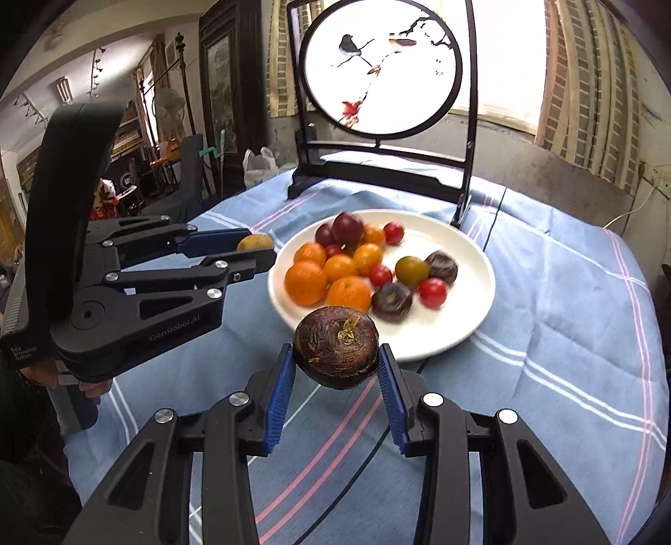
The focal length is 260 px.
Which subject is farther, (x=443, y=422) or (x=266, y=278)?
(x=266, y=278)

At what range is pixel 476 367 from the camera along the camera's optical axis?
0.209m

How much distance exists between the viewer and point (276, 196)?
20.79 inches

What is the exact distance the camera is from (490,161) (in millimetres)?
833

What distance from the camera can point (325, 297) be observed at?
0.920 feet

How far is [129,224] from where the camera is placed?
0.428 feet

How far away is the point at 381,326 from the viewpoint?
25.0cm

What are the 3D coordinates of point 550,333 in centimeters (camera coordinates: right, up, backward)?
(24.9, -5.6, -22.3)

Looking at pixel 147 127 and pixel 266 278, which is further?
pixel 147 127

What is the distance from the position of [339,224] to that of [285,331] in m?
0.139

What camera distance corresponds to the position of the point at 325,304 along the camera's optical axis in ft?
0.907

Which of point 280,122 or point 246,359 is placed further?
point 280,122

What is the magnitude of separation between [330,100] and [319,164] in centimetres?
15.2

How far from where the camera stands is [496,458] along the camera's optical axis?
0.054 metres

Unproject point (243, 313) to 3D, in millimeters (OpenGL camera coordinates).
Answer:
(-109, -32, -286)

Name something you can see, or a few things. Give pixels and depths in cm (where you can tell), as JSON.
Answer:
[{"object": "black stand", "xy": [380, 71], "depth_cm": 32.1}, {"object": "brown water chestnut", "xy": [336, 336]}, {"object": "white plate", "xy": [470, 301], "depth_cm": 25.0}]

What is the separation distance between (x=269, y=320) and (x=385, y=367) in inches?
7.76

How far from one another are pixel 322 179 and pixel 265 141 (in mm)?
1211
